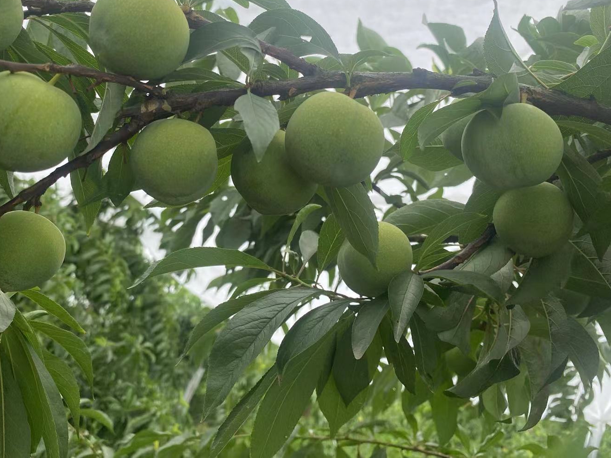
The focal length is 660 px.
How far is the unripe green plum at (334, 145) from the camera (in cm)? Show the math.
Opposite edges: (284, 140), (385, 140)
True size ≈ 6.9 cm
Apparent size = 385 - 284 = 101 px
Distance from the camera = focal length · true size / apparent size = 660 · 6.9 / 101 = 45.1 cm
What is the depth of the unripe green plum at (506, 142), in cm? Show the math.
Opposite edges: (461, 147), (564, 147)
True size ≈ 7.3 cm
Apparent size = 564 - 461 = 103 px
Distance from the camera = focal length · true size / apparent size = 660 · 7.3 / 103 = 46.8 cm
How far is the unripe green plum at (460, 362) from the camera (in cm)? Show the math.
Opposite edges: (445, 352), (472, 370)
True size ≈ 4.5 cm
Apparent size = √((472 - 445)² + (370 - 352)²) = 32 px
Distance from the camera = focal length · true size / apparent size = 660 · 4.5 / 32 = 92.8 cm
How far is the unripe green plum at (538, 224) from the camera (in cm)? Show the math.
Opposite edges: (492, 219), (573, 219)
True size ≈ 6.9 cm
Apparent size = 573 - 492 = 81 px
Distance from the camera = focal length · true size / apparent size = 660 · 6.9 / 81 = 56.2 cm
